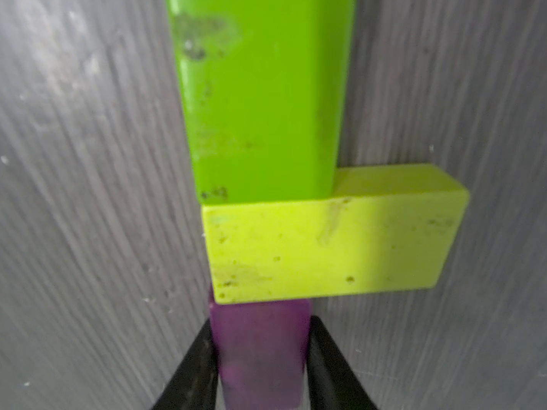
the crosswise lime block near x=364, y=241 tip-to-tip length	5.9 cm
